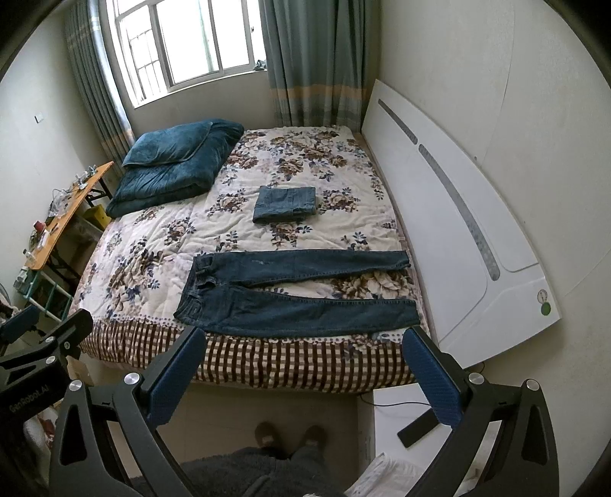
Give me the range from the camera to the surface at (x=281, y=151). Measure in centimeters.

144

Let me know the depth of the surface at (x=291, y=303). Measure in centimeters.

82

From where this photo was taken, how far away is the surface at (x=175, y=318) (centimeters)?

78

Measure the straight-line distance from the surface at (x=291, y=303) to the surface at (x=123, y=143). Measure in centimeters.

239

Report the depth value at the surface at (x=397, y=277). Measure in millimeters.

860

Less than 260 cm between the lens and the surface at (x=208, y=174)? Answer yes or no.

Yes

